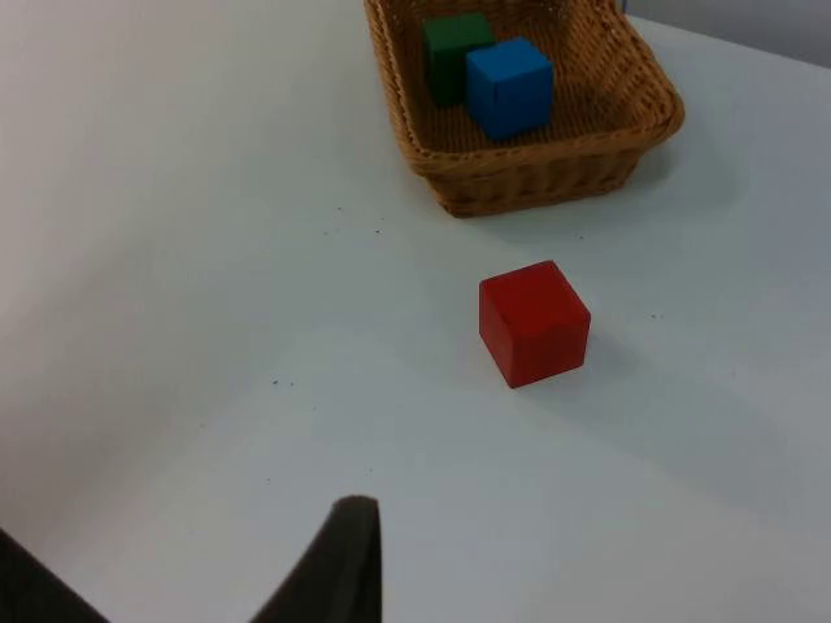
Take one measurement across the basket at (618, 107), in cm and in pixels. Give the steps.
Real span ≈ 20.0 cm
Edges: (388, 108), (682, 108)
Apparent span = 682 - 388 = 294 px
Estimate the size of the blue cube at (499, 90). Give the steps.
Real span ≈ 7.1 cm
Edges: (466, 101), (553, 75)
Apparent span = √((553 - 466)² + (101 - 75)²) = 91 px
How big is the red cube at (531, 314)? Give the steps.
Real span ≈ 6.6 cm
Edges: (517, 270), (551, 374)
Apparent span = √((551 - 517)² + (374 - 270)²) = 109 px
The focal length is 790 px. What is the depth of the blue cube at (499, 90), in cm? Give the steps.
Depth = focal length · real span / apparent span = 790 · 7.1 / 91 = 61.6 cm
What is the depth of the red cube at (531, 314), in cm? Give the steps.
Depth = focal length · real span / apparent span = 790 · 6.6 / 109 = 47.8 cm
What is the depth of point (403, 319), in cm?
51.8
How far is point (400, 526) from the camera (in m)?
0.423
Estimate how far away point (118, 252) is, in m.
0.576
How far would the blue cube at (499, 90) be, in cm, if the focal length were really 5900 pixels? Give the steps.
Depth = focal length · real span / apparent span = 5900 · 7.1 / 91 = 460.3 cm
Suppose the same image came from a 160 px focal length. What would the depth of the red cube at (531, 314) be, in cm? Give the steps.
Depth = focal length · real span / apparent span = 160 · 6.6 / 109 = 9.7 cm
